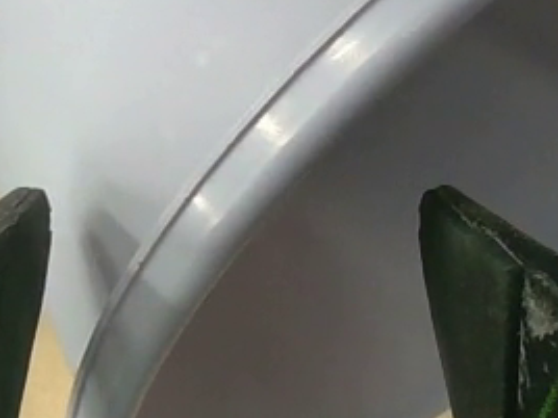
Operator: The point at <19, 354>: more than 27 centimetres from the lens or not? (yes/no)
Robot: No
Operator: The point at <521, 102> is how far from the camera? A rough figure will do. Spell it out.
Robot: Twenty-five centimetres
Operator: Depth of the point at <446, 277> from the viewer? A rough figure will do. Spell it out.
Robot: Thirteen centimetres
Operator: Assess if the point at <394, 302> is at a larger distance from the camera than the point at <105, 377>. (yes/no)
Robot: Yes
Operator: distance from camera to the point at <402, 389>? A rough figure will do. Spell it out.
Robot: Twenty-six centimetres
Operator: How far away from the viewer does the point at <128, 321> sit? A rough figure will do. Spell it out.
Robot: Thirteen centimetres
